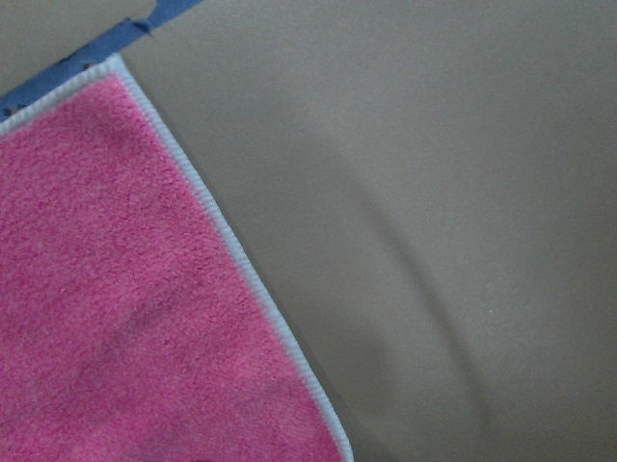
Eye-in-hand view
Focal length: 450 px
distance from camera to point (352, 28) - 192mm
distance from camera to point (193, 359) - 193mm
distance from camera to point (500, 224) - 196mm
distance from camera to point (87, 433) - 191mm
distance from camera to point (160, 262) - 191mm
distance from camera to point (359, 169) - 194mm
